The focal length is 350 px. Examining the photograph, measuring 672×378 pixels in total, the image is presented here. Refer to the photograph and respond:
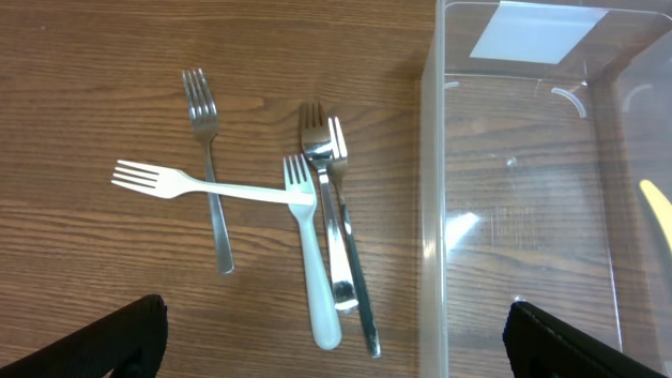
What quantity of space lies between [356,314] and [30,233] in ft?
0.950

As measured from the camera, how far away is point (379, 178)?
1.020ft

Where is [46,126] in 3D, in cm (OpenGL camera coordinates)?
(-27.2, 5.8, -32.5)

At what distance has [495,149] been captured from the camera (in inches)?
12.46

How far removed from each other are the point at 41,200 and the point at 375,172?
0.298 meters

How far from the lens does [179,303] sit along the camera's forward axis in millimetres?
285

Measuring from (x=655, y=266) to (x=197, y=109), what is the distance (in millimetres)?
427

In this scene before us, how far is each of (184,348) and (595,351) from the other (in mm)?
288

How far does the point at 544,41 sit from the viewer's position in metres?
0.285

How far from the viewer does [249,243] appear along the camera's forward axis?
0.974ft

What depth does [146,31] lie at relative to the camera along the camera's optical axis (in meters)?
0.349

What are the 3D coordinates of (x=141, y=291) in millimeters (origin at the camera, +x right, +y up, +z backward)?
(-162, -86, -287)

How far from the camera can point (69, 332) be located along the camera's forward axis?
28.0 centimetres

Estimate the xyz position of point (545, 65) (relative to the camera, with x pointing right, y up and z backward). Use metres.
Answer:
(0.193, 0.113, -0.316)

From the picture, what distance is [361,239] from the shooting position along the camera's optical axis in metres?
0.298

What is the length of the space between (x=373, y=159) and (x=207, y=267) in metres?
0.172

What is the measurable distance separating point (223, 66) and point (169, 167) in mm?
110

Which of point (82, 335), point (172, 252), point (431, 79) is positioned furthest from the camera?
point (172, 252)

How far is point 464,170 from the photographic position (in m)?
0.312

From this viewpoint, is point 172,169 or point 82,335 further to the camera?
point 172,169

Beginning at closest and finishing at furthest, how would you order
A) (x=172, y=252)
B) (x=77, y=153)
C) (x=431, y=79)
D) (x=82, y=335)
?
(x=82, y=335) < (x=431, y=79) < (x=172, y=252) < (x=77, y=153)

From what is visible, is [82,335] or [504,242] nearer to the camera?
[82,335]

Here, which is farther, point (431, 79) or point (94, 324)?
point (431, 79)
